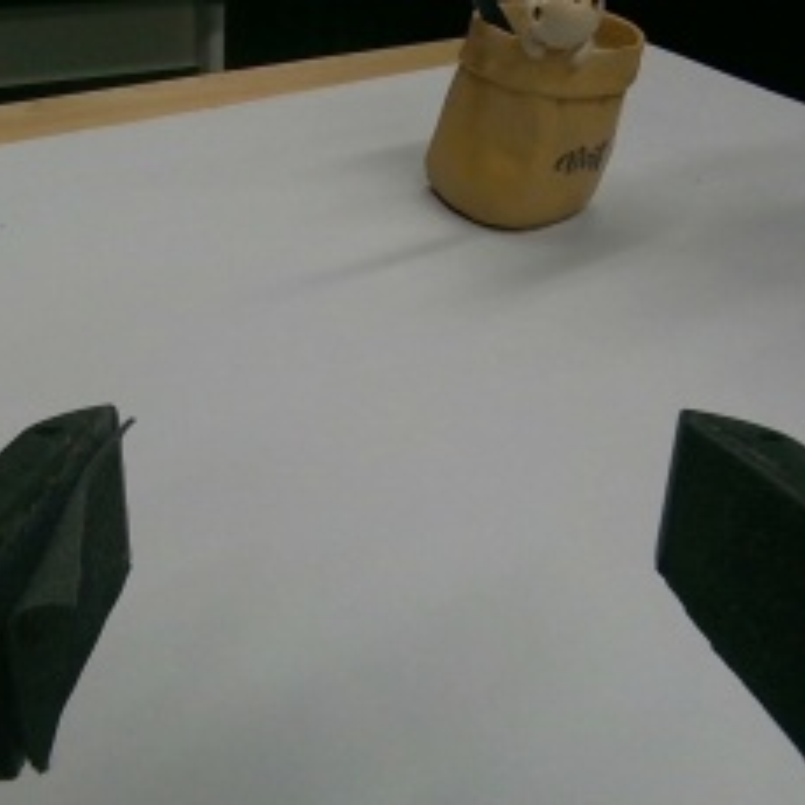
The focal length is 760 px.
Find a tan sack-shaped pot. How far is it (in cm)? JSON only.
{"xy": [526, 124], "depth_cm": 31.3}
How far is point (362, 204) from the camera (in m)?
0.353
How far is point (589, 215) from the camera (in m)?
0.367
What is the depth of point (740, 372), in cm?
28.4
